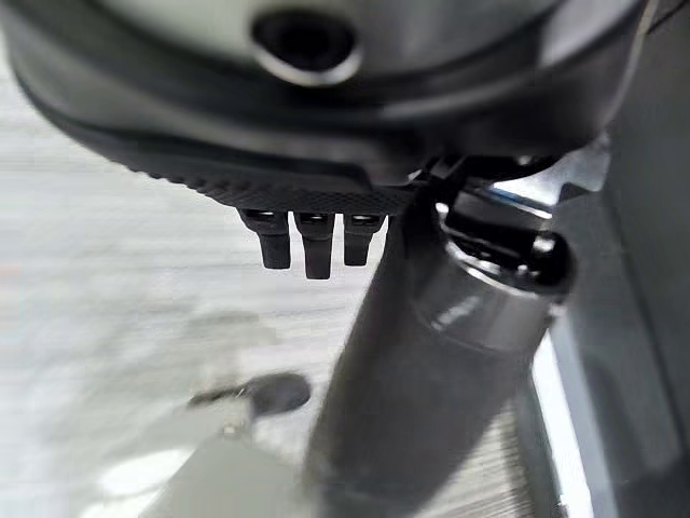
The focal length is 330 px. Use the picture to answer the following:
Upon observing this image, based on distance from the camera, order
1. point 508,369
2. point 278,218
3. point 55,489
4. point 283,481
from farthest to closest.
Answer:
point 55,489 → point 283,481 → point 278,218 → point 508,369

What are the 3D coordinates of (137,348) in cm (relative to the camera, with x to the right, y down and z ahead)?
(-35.3, 12.0, 52.1)

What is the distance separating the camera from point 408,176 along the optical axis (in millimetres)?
62

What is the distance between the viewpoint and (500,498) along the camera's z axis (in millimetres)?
627

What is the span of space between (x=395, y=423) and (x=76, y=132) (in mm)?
84

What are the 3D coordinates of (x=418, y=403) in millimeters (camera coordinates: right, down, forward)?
(13, 29, 72)

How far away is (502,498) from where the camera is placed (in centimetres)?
62.8

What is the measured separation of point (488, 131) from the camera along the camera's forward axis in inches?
2.04

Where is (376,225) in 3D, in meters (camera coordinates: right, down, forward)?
(0.007, -0.019, 0.132)

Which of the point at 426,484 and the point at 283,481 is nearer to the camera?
the point at 426,484

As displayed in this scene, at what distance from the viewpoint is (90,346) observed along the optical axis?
1.673 ft

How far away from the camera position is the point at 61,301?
0.517m

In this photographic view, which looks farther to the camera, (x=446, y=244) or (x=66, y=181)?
(x=66, y=181)

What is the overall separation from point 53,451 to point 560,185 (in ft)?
2.212

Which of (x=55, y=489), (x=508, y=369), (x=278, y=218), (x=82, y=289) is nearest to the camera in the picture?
(x=508, y=369)

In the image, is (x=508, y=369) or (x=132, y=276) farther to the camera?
(x=132, y=276)

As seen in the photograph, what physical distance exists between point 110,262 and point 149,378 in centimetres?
20.3

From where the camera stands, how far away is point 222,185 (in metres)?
0.070

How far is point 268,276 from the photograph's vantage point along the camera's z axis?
603mm

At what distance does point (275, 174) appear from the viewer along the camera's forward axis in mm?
62

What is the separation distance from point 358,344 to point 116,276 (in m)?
0.612

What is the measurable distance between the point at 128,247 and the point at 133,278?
55 mm

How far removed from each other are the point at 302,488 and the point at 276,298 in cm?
50.9
